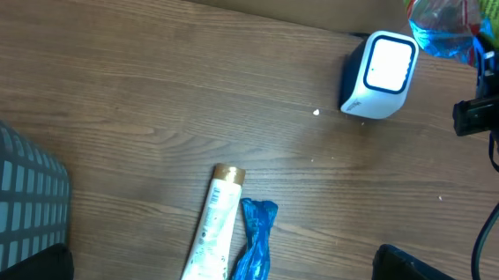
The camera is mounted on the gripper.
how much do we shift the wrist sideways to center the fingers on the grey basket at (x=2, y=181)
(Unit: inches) left by 7.2 inches
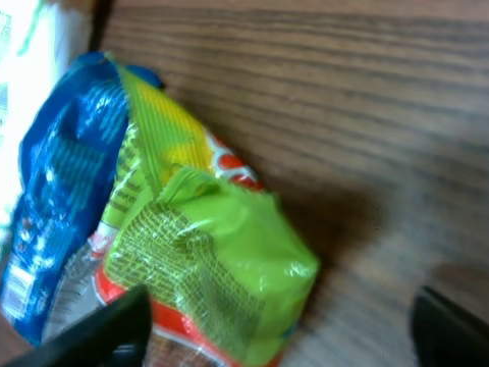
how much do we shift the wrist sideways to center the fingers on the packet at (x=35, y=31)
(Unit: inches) left by 5.5 inches
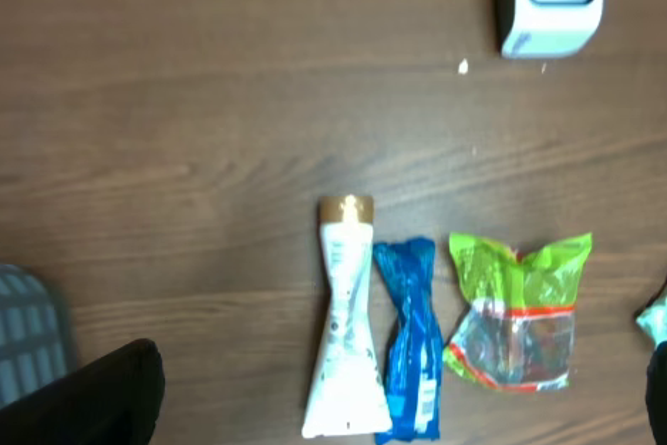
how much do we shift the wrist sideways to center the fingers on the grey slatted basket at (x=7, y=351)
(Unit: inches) left by 9.9 inches
